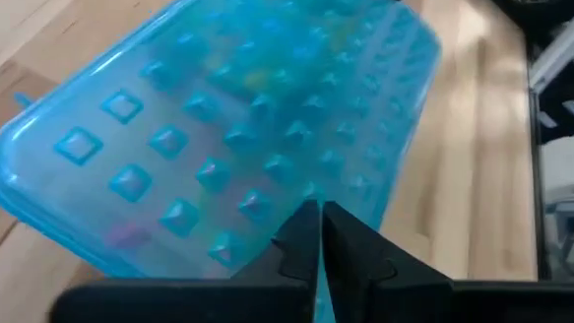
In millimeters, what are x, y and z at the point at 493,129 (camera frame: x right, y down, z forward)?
(224, -35, 337)

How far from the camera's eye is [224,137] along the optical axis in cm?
12.4

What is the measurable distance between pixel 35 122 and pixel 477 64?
0.409 m

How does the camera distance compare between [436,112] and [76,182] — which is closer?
[76,182]

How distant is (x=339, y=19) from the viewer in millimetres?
176

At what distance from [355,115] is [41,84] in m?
0.153

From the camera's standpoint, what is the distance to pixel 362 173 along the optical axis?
14.8cm

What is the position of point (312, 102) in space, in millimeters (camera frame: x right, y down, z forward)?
(12, -27, 147)

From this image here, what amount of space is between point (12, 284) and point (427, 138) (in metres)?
0.286

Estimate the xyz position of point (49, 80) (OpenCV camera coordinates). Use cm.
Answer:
(-11.5, -3.9, 15.7)

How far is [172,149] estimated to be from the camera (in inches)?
4.45

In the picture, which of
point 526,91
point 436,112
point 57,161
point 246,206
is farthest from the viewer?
point 526,91

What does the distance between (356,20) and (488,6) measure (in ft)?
1.202

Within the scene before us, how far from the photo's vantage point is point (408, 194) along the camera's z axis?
0.245 meters

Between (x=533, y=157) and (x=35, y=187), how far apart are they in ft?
1.447

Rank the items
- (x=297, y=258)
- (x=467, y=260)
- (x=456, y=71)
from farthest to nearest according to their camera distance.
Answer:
(x=456, y=71), (x=467, y=260), (x=297, y=258)

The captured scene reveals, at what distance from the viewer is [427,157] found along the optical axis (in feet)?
0.886

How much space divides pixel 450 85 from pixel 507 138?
0.314 ft

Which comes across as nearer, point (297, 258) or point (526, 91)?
point (297, 258)

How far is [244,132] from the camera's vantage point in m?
0.128

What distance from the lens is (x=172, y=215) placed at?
10.6 cm

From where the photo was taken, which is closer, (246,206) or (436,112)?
(246,206)

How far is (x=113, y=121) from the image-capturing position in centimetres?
10.6
